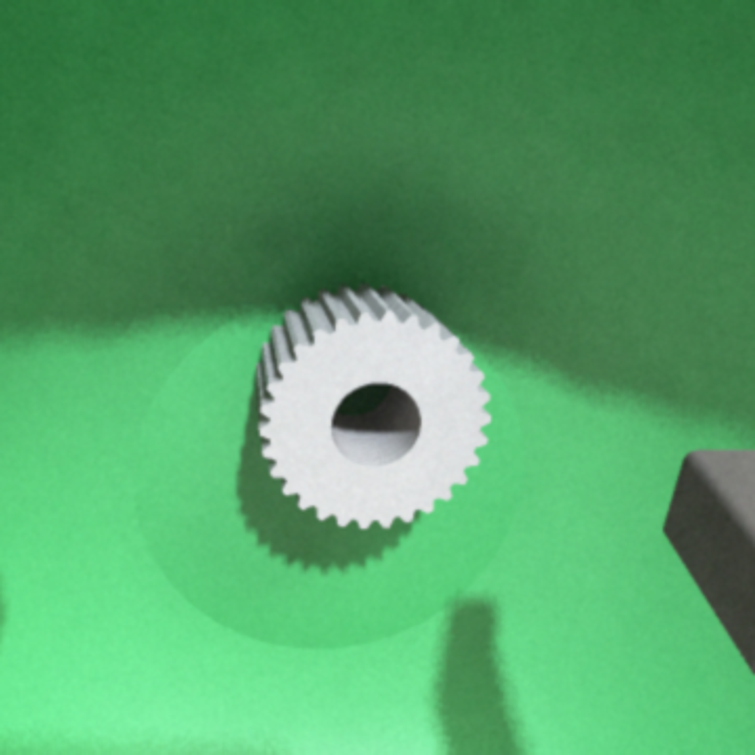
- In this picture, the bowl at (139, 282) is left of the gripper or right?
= left
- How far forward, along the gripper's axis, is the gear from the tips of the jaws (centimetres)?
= 3.7
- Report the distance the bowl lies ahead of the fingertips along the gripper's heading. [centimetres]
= 4.8
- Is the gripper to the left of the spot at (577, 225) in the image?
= Yes.
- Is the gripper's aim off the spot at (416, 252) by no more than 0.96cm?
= No.
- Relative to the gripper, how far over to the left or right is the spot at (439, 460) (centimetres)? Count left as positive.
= -2.2
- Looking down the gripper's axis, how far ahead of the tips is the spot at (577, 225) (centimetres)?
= 4.9
